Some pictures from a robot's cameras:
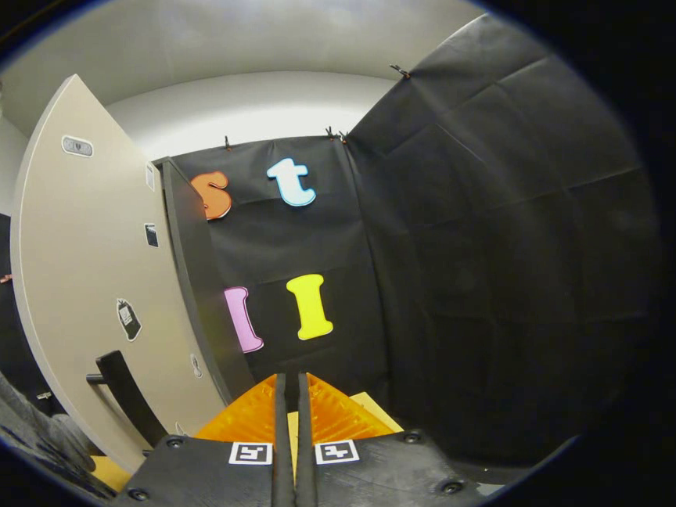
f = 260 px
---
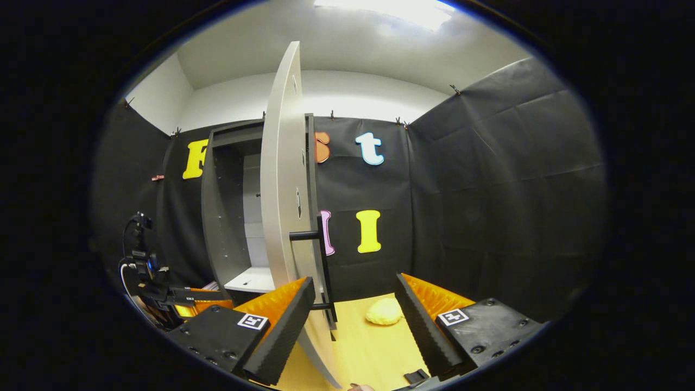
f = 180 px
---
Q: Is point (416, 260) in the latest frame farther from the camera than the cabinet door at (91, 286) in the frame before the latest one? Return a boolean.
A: true
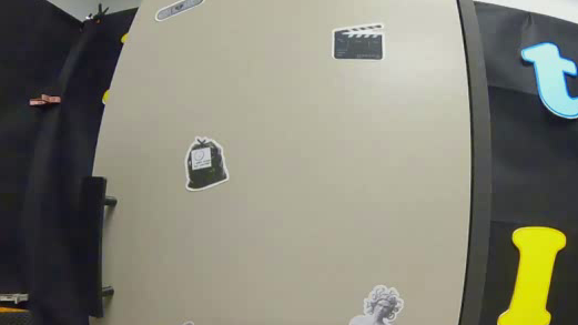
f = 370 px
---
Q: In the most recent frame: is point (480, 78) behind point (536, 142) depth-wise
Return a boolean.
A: false
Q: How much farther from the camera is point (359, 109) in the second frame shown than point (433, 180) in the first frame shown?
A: 441 mm
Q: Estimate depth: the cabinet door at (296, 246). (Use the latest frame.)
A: 278 mm
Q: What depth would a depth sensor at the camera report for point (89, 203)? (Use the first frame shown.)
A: 136 mm
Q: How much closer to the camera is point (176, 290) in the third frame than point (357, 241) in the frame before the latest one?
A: 631 mm
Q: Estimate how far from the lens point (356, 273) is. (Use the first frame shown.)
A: 967 mm
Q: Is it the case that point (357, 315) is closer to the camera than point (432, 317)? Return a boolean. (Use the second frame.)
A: false
